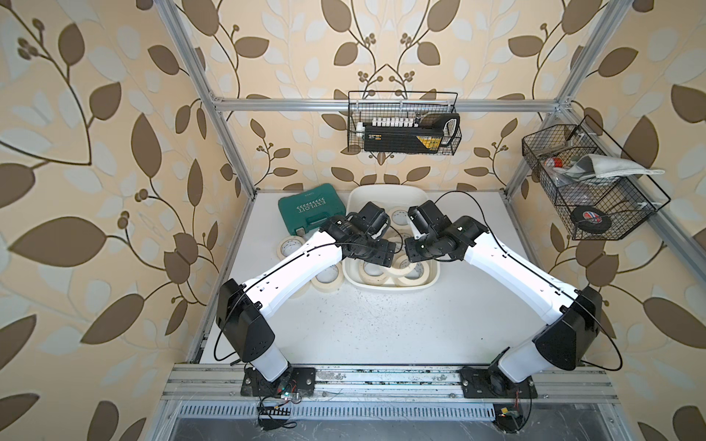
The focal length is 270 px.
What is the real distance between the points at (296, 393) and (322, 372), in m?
0.085
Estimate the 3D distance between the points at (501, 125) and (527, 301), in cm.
77.2
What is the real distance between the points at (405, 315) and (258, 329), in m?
0.563
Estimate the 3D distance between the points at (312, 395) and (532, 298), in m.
0.613
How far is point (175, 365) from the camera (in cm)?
78.6
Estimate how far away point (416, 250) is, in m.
0.703
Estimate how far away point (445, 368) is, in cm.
78.2
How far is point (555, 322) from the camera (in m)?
0.441
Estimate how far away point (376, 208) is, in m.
0.595
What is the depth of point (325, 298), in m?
0.920
